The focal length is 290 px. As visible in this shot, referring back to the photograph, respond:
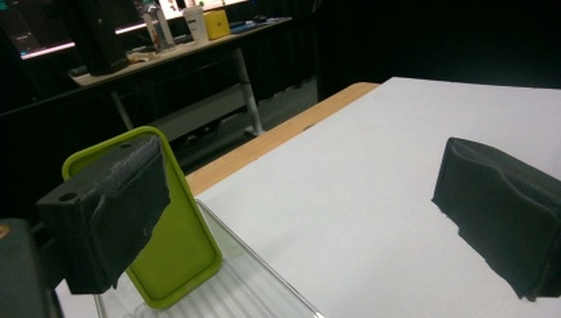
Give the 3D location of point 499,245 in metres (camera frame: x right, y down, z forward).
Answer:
(0.053, 0.021, 0.069)

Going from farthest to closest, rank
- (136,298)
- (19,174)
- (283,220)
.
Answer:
(19,174) → (283,220) → (136,298)

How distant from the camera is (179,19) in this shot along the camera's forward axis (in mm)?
1504

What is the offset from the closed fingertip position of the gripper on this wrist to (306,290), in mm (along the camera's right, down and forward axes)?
(12, 112, 136)

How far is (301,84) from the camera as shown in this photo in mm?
2668

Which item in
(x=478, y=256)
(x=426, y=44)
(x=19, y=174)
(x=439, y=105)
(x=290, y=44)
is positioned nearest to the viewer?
(x=478, y=256)

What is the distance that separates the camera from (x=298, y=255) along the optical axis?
281 mm

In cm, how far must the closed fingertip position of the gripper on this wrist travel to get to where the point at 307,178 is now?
27.8

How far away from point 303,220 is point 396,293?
120 millimetres

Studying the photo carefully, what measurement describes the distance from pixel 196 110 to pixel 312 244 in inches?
63.04

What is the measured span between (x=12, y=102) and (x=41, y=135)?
10.51 inches

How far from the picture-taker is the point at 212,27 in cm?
127.8

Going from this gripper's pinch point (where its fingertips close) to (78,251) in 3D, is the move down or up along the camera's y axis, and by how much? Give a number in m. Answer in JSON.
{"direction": "down", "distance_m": 0.018}

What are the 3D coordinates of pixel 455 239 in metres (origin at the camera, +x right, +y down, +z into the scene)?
(0.161, 0.073, 0.261)

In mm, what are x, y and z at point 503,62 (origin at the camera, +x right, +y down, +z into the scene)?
(668, -288, 852)

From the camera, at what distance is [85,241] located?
6.0cm

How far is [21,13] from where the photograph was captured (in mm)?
1107

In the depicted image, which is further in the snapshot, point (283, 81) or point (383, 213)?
point (283, 81)

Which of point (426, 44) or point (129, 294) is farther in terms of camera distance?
point (426, 44)

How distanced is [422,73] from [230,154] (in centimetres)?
92.4

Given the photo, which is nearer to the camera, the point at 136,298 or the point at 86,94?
the point at 136,298

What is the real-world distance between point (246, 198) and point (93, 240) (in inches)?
12.43

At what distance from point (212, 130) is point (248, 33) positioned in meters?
1.034

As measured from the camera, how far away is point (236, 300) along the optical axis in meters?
0.250

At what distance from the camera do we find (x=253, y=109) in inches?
73.42

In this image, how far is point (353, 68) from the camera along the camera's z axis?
1375 mm

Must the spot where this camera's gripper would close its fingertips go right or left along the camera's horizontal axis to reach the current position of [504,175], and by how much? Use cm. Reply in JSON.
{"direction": "right", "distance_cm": 4.3}
